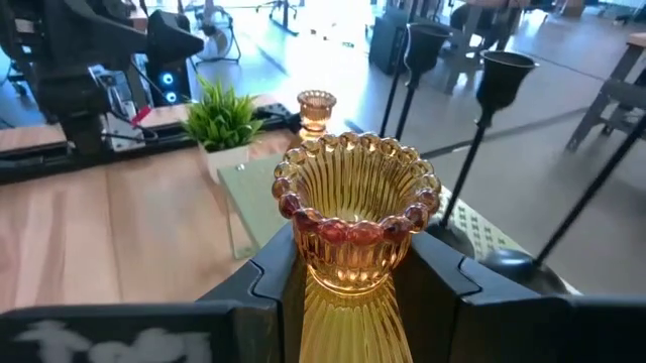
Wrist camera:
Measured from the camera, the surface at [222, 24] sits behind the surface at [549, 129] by 0.56 meters.
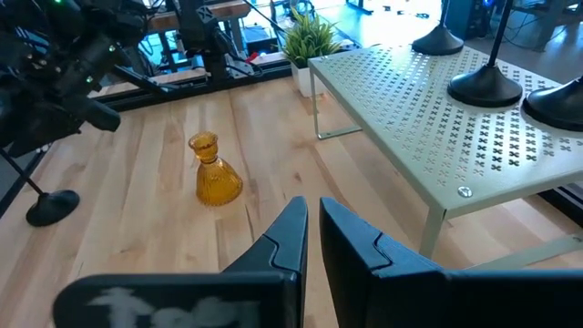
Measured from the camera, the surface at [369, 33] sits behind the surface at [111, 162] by 3.08 meters.
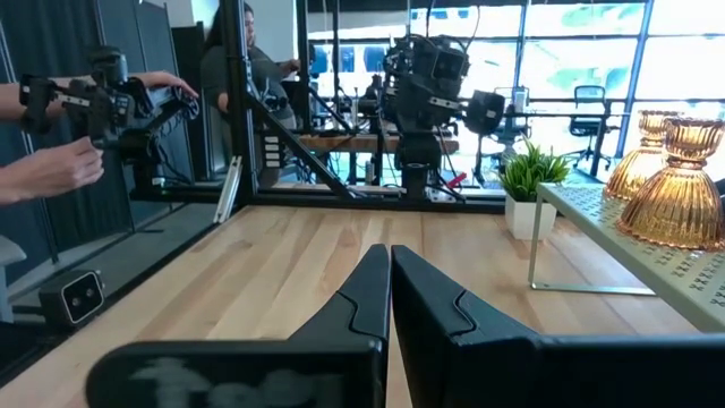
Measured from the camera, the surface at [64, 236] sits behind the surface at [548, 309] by 2.00 meters.
